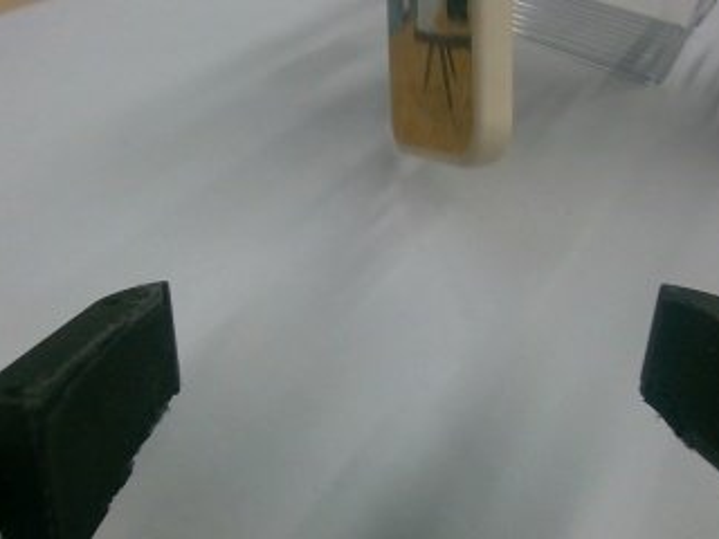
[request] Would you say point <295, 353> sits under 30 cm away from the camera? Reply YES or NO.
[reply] YES
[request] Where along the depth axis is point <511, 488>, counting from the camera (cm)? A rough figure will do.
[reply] Around 15 cm.
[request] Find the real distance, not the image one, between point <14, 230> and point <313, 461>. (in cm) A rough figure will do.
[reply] About 16 cm, straight-line.
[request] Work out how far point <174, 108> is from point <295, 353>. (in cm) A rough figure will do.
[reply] I get 17 cm.
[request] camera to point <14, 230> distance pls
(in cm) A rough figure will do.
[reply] 21 cm, roughly.
